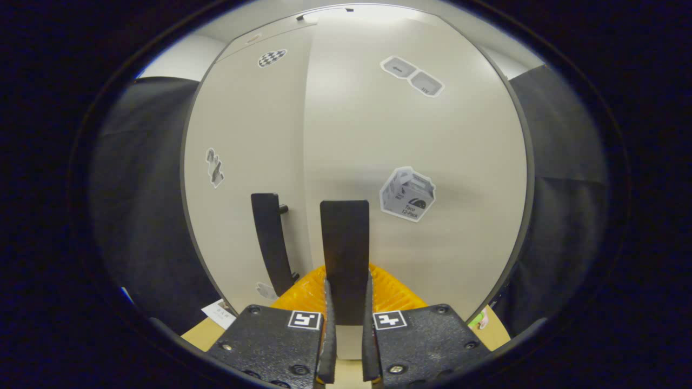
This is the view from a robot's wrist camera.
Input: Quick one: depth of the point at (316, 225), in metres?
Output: 0.162 m.
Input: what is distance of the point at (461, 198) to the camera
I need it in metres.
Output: 0.136 m.
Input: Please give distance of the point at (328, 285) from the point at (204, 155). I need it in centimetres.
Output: 25.7 cm.
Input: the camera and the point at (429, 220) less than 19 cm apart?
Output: Yep.
